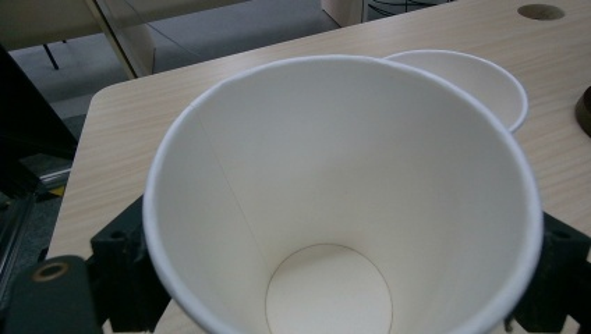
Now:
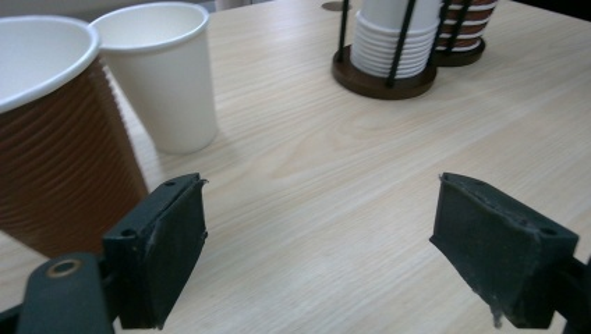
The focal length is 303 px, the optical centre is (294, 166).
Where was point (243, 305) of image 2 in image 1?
out of view
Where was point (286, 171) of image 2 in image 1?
hidden
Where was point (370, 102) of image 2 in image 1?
out of view
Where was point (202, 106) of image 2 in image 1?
hidden
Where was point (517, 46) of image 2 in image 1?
out of view
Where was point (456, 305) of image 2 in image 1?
out of view
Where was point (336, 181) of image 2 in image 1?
out of view
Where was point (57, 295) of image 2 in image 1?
on the gripper
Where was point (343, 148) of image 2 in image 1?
out of view
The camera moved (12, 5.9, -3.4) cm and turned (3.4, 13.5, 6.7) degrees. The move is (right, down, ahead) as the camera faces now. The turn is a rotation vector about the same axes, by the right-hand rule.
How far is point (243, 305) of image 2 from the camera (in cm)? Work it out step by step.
Same point in image 1: out of view, so can't triangulate
Depth: about 15.3 cm
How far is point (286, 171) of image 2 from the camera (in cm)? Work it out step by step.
Same point in image 1: hidden, so can't triangulate
Depth: about 22.0 cm
